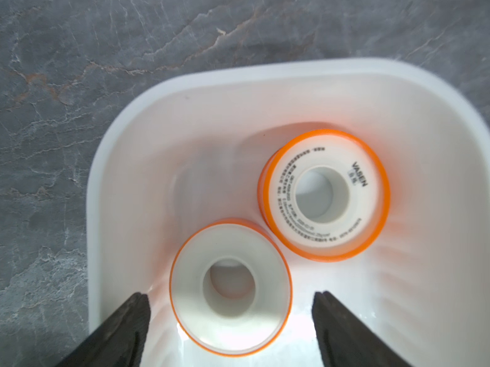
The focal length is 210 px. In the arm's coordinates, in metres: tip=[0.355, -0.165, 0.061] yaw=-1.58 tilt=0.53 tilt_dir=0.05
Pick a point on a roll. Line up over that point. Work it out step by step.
Roll: pixel (229, 246)
Where the gripper would land: (232, 274)
Error right in the image ≈ -0.001 m
Error up in the image ≈ 0.018 m
Image right, in the arm's axes = (cos(yaw), sin(yaw)) = (cos(-1.58), sin(-1.58)) = (-0.009, -1.000)
Image up, in the arm's axes = (-sin(yaw), cos(yaw)) = (1.000, -0.009)
Move = error right × image right + error up × image up = -0.001 × (-0.009, -1.000) + 0.018 × (1.000, -0.009) = (0.018, 0.001) m
Goal = tip + move = (0.355, -0.165) + (0.018, 0.001) = (0.373, -0.164) m
Length of the move = √(0.018² + 0.001²) = 0.018 m
Already lined up (within 0.02 m)? 0.018 < 0.02, so yes
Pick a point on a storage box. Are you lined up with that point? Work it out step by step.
Storage box: pixel (256, 76)
Where the gripper would land: (232, 274)
Error right in the image ≈ 0.011 m
Error up in the image ≈ 0.091 m
Image right, in the arm's axes = (cos(yaw), sin(yaw)) = (cos(-1.58), sin(-1.58)) = (-0.009, -1.000)
Image up, in the arm's axes = (-sin(yaw), cos(yaw)) = (1.000, -0.009)
Move = error right × image right + error up × image up = 0.011 × (-0.009, -1.000) + 0.091 × (1.000, -0.009) = (0.091, -0.012) m
Goal = tip + move = (0.355, -0.165) + (0.091, -0.012) = (0.446, -0.177) m
Length of the move = √(0.091² + (-0.012)²) = 0.092 m
Lined up (within 0.02 m)? 0.092 ≥ 0.02, so no
